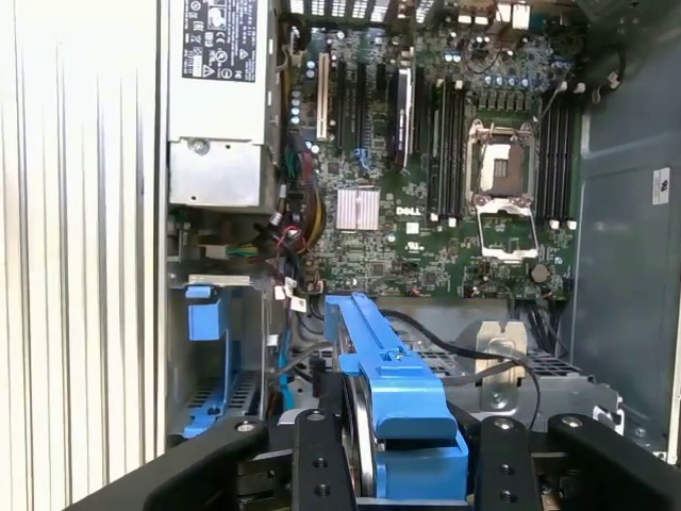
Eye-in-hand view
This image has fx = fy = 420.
delta depth the spot at (386, 165) vs the spot at (234, 280)? Round it. Tell me briefly.
=> Estimated 14 centimeters.
delta depth the spot at (477, 330) vs the spot at (88, 100)? Round it. Tell me briefly.
=> Estimated 9 centimeters.
delta depth the motherboard seen at (426, 169) vs the spot at (585, 400)? Round it. Tell me briefly.
=> Estimated 8 centimeters.
